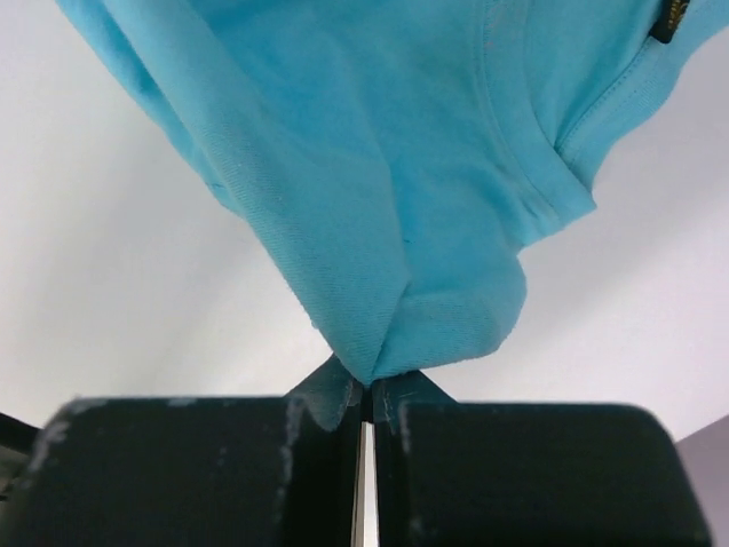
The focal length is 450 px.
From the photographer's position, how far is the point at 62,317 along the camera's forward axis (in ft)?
0.857

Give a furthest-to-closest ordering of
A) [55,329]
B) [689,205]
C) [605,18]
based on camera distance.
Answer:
[55,329] > [689,205] > [605,18]

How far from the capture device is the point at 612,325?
0.809 ft

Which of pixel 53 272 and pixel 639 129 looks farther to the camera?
pixel 53 272

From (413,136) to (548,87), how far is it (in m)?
0.062

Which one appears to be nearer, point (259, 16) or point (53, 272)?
point (259, 16)

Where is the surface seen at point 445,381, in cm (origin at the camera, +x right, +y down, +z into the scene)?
(5.5, 7.3, 27.5)

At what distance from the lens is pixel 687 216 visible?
0.683 ft

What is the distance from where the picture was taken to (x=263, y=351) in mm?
273

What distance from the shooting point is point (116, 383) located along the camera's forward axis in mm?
290

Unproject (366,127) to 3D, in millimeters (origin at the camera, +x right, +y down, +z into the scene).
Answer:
(1, -63, 181)

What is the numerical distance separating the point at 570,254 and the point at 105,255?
10.38 inches

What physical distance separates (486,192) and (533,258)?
2.01 inches

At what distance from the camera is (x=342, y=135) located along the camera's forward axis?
0.579ft

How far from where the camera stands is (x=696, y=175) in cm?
19.7

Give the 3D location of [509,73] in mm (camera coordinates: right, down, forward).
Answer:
(62, -85, 175)

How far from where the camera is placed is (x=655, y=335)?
0.817 feet

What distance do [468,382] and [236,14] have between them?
24.1 cm

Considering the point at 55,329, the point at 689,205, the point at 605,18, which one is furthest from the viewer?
the point at 55,329

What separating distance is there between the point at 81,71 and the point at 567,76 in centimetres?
21.9

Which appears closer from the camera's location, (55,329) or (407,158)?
(407,158)

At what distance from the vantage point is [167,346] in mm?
272

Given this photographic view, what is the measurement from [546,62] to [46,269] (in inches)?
11.36
